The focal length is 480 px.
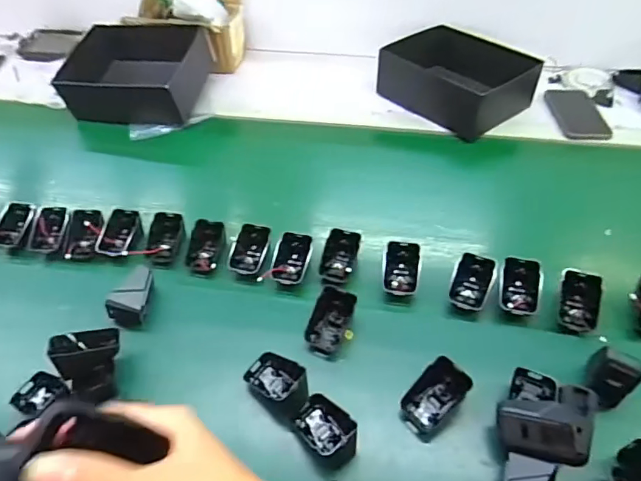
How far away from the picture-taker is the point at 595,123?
2.701 feet

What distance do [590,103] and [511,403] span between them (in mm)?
632

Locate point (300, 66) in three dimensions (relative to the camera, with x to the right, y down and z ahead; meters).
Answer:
(-0.046, -0.393, 1.076)

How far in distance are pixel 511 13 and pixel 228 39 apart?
0.771m

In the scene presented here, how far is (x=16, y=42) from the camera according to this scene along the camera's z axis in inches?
45.69

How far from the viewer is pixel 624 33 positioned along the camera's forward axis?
1055 mm

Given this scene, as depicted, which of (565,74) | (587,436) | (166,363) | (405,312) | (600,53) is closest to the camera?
(587,436)

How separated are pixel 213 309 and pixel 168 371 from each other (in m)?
0.095

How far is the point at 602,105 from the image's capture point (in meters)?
0.885

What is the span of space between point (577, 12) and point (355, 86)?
59.4cm

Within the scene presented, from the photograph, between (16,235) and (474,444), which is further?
(16,235)

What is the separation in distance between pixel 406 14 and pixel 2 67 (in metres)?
1.099

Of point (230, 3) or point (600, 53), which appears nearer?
point (230, 3)

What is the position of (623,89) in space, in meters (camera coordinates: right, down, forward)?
(0.574, -0.285, 0.903)

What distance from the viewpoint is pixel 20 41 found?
1151 mm

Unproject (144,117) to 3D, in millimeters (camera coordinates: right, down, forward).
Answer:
(-358, -249, 971)

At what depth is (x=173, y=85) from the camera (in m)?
0.828

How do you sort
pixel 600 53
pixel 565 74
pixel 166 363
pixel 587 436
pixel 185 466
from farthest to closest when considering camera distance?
1. pixel 600 53
2. pixel 565 74
3. pixel 166 363
4. pixel 587 436
5. pixel 185 466

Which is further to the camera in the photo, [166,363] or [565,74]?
[565,74]

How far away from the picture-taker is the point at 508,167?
1039 mm

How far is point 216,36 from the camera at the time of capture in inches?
37.75

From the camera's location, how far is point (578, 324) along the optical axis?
545 mm

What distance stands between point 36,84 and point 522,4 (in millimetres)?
1186
